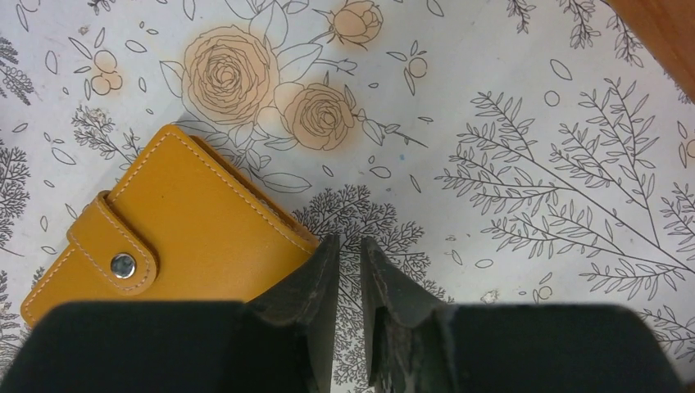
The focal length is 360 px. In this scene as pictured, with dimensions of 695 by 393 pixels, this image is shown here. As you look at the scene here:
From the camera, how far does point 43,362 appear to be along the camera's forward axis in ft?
0.099

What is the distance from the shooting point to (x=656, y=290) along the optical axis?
152 millimetres

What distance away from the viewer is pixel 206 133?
5.81 inches

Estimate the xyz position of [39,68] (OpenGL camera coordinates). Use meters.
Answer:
(-0.129, 0.055, -0.145)

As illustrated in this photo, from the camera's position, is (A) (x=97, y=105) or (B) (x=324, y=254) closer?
(B) (x=324, y=254)

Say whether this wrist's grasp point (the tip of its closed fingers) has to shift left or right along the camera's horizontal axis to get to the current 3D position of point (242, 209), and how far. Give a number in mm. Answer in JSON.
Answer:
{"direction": "left", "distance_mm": 40}

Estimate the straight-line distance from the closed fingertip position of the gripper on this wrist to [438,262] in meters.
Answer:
0.039

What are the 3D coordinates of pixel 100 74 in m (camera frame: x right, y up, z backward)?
(-0.104, 0.052, -0.145)

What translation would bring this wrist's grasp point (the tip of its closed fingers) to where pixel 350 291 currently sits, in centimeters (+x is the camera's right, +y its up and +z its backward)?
(0.1, -2.2, -0.7)

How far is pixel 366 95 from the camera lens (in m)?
0.143

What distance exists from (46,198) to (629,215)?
25.1cm

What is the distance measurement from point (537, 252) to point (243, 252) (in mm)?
122

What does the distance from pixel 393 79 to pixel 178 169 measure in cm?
9.1

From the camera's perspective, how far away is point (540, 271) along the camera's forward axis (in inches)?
5.99

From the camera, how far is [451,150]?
145mm

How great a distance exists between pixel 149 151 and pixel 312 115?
0.064 meters

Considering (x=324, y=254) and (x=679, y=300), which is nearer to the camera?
(x=324, y=254)

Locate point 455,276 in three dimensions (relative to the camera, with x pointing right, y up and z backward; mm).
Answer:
(45, -33, -154)

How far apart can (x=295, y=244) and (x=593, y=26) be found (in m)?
0.143

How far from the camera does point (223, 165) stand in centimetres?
13.7

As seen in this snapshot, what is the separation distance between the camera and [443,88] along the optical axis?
14.2 cm

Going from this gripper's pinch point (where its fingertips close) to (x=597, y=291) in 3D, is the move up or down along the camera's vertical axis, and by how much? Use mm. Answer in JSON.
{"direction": "down", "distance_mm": 21}

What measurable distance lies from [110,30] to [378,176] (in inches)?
4.88

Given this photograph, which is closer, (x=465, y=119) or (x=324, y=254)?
(x=324, y=254)

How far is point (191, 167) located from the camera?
13.3 cm
